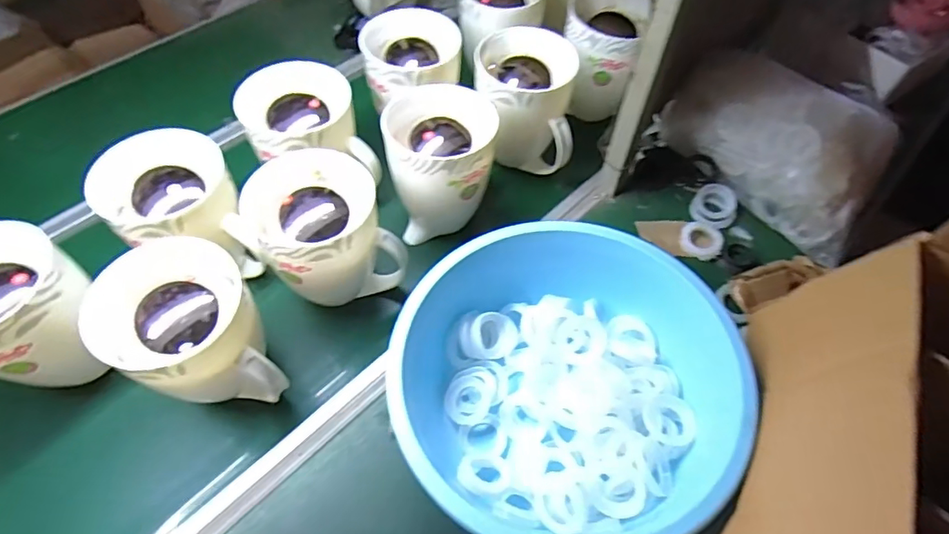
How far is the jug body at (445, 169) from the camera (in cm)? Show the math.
Edge pixels: (439, 83), (438, 236)
Actual size ≈ 22.6 cm
Apparent size = √((439 − 438)² + (236 − 83)²) = 153 px
Focal length ≈ 520 px
Distance from the camera = focal length × actual size ÷ apparent size = 520 × 22.6 ÷ 153 = 76.8 cm
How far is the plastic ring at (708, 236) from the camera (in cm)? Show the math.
Edge pixels: (679, 241), (724, 241)
Actual size ≈ 7.1 cm
Apparent size = 724 − 679 = 45 px
Distance from the camera = focal length × actual size ÷ apparent size = 520 × 7.1 ÷ 45 = 82.0 cm
